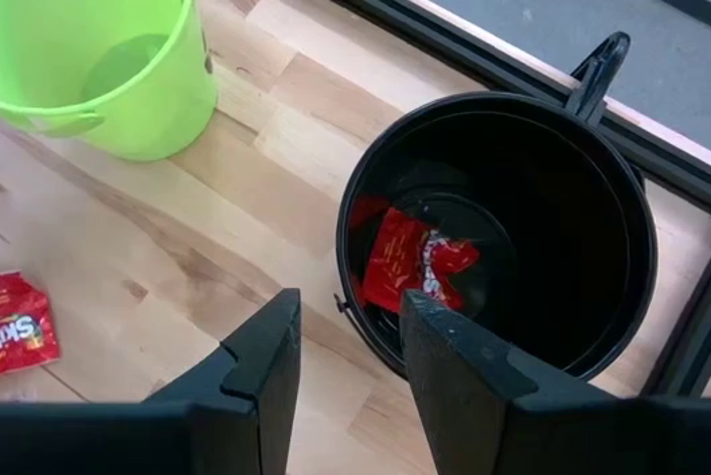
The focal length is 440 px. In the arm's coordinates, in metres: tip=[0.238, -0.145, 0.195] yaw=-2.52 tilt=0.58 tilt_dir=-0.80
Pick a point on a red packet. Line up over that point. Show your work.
Red packet: at (10, 308)
Where the gripper would land: (362, 322)
Gap right in the picture ≈ -0.254 m
Gap up in the picture ≈ 0.011 m
Picture right, in the arm's axes = (cos(yaw), sin(yaw)) = (cos(-2.52), sin(-2.52)) = (-0.813, -0.582)
Picture up, in the arm's axes = (-sin(yaw), cos(yaw)) = (0.582, -0.813)
Move = gap right × picture right + gap up × picture up = -0.254 × (-0.813, -0.582) + 0.011 × (0.582, -0.813) = (0.213, 0.139) m
Target = tip + move = (0.238, -0.145) + (0.213, 0.139) = (0.451, -0.006) m
Distance to move = √(0.213² + 0.139²) = 0.254 m
Lined up already (within 0.02 m)? 0.254 ≥ 0.02, so no
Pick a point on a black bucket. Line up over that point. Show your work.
Black bucket: at (493, 163)
Where the gripper would land: (362, 322)
Gap right in the picture ≈ 0.081 m
Gap up in the picture ≈ 0.098 m
Picture right, in the arm's axes = (cos(yaw), sin(yaw)) = (cos(-2.52), sin(-2.52)) = (-0.813, -0.582)
Picture up, in the arm's axes = (-sin(yaw), cos(yaw)) = (0.582, -0.813)
Move = gap right × picture right + gap up × picture up = 0.081 × (-0.813, -0.582) + 0.098 × (0.582, -0.813) = (-0.009, -0.127) m
Target = tip + move = (0.238, -0.145) + (-0.009, -0.127) = (0.229, -0.272) m
Distance to move = √((-0.009)² + (-0.127)²) = 0.127 m
Lined up already (within 0.02 m)? 0.127 ≥ 0.02, so no
